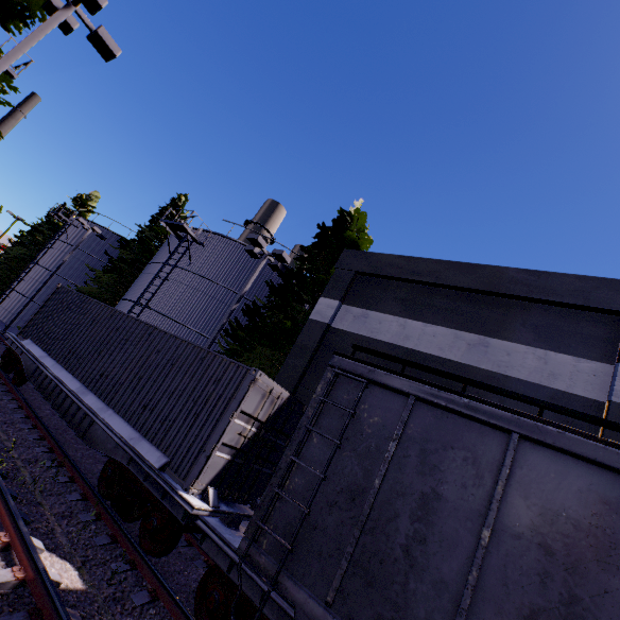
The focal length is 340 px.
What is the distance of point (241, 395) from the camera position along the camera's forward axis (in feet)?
22.6

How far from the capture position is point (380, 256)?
13.4 metres

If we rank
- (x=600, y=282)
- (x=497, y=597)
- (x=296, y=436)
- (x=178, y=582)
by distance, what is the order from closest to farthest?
(x=497, y=597), (x=296, y=436), (x=178, y=582), (x=600, y=282)

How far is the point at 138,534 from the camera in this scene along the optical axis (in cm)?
703

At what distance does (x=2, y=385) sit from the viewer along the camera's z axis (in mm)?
11668

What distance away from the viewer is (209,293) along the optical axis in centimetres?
1993

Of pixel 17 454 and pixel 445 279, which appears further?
pixel 445 279

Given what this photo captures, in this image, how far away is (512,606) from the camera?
351cm

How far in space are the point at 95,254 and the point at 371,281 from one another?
30.2m

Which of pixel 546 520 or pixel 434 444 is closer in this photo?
pixel 546 520

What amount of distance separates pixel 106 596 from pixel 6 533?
1755mm

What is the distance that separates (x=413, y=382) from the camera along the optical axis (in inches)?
203

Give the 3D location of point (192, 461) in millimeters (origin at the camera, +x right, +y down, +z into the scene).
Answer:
(-2331, 3001, 6569)

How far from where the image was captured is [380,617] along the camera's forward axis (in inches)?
152

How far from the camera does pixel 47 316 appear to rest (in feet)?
43.1

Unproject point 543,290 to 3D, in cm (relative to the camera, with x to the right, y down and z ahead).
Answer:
(676, -56, 1009)

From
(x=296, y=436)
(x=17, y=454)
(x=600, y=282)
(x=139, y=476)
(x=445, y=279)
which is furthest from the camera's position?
(x=445, y=279)

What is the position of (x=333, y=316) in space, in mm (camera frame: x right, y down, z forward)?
(891, 276, 12948)

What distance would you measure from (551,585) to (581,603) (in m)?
0.25

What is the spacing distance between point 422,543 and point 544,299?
8531 millimetres

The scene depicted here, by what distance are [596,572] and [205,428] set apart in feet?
20.2

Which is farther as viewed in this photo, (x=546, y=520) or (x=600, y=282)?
(x=600, y=282)

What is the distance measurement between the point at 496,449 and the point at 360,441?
1787 millimetres
